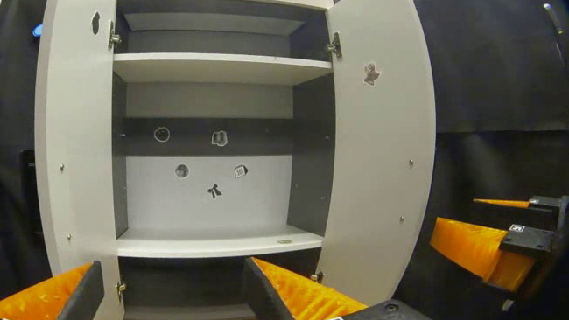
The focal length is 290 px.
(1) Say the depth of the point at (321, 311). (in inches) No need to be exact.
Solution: about 4 inches
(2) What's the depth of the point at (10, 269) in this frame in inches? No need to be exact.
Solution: about 24 inches
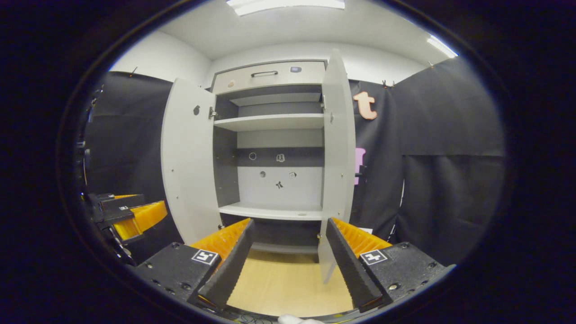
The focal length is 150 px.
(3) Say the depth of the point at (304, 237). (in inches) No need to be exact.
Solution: about 30 inches
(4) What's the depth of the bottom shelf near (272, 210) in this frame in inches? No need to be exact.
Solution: about 28 inches
